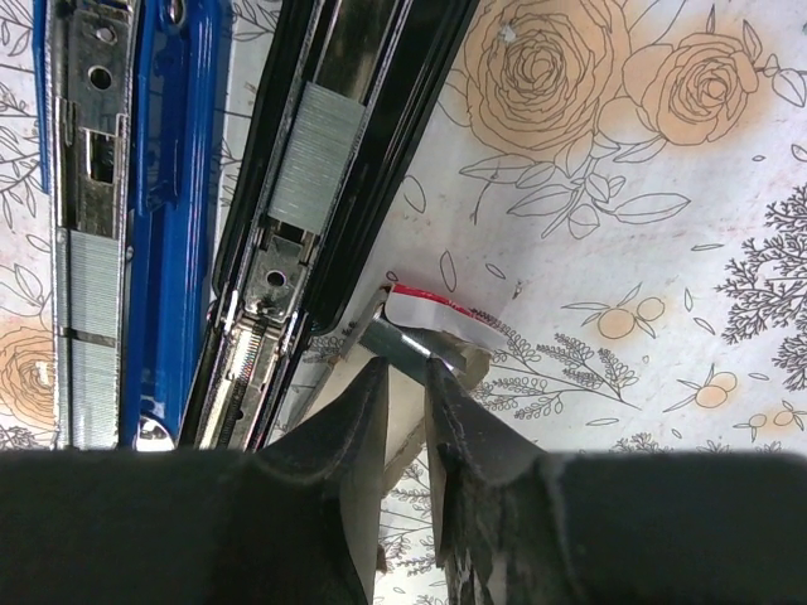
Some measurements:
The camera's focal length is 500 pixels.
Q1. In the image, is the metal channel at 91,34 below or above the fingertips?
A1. above

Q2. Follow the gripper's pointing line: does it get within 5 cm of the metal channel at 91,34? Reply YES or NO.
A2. NO

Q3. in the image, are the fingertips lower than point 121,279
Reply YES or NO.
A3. YES

